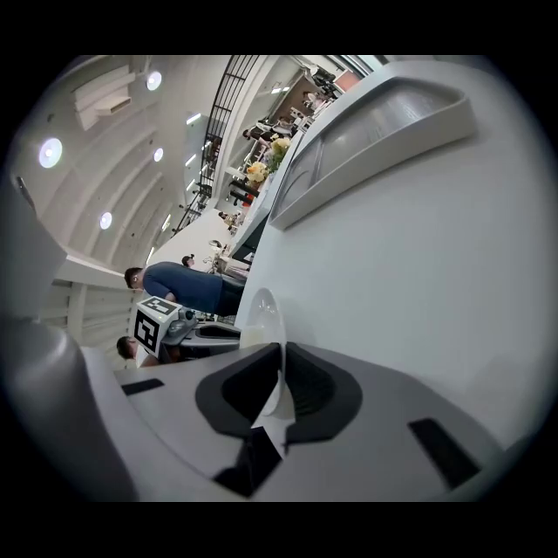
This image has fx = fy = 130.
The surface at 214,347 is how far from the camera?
17.5 centimeters.
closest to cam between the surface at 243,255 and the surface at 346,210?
The surface at 346,210.
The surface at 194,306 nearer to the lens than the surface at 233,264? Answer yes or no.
Yes.
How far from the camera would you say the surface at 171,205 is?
454.2 centimeters.
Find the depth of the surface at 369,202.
9.2 centimeters.
